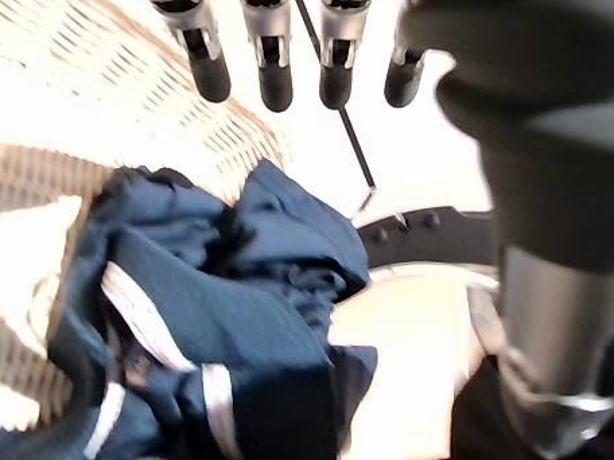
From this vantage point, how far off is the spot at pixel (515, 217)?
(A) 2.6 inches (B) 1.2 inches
A
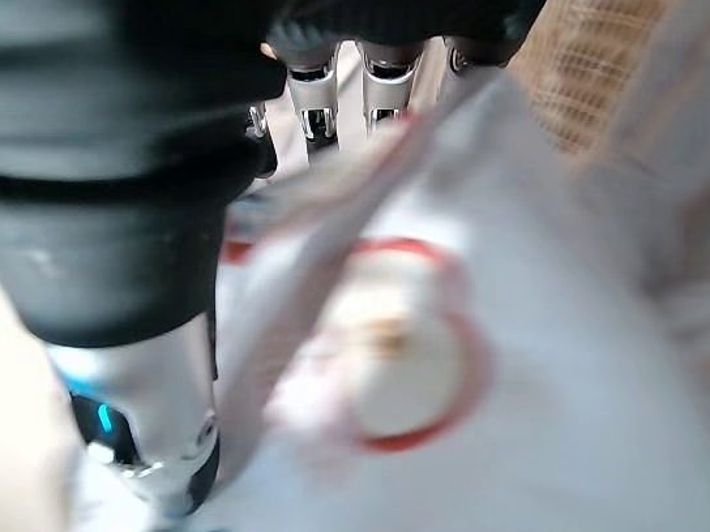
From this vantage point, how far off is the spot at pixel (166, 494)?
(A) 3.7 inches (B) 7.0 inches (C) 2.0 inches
A
